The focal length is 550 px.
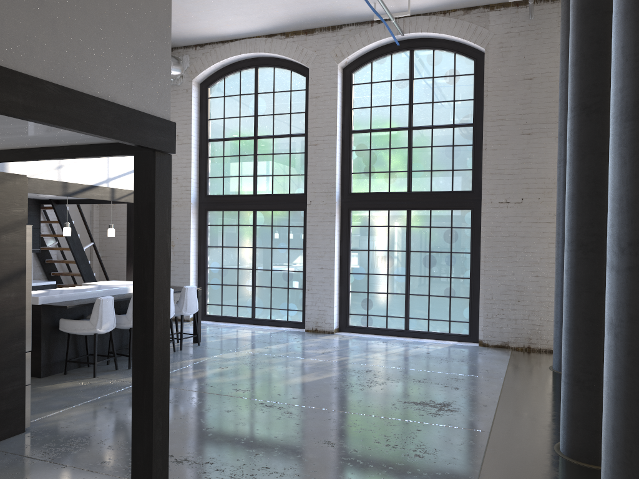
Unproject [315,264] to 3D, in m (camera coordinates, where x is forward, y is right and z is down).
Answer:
(9.89, -0.07, 0.30)

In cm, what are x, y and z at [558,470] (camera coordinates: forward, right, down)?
(409, 176, 165)

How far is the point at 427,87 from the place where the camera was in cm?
943

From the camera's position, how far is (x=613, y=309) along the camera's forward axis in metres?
1.54

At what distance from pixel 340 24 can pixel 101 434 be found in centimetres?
772

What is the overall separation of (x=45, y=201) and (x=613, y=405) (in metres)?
9.89

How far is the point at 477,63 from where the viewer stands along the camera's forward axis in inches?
357

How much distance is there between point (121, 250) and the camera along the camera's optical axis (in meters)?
11.5

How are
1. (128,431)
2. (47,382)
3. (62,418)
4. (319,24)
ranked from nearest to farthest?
1. (128,431)
2. (62,418)
3. (47,382)
4. (319,24)

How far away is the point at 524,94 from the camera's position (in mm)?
8557

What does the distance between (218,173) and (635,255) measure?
33.0 ft

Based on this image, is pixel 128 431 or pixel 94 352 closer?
pixel 128 431

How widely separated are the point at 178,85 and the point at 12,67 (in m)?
9.01

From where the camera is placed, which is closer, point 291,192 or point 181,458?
point 181,458

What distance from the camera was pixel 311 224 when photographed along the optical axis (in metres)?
9.91

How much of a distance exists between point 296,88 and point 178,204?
3226 millimetres

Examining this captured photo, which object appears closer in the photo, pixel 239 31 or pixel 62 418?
pixel 62 418

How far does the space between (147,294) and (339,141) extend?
704 cm

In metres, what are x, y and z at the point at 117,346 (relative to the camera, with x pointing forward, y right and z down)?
(7.63, -2.79, 1.36)

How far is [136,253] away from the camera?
332cm

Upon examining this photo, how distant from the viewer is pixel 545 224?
8469mm

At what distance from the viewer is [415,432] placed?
485 centimetres

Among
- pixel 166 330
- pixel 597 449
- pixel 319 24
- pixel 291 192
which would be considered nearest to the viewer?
pixel 166 330
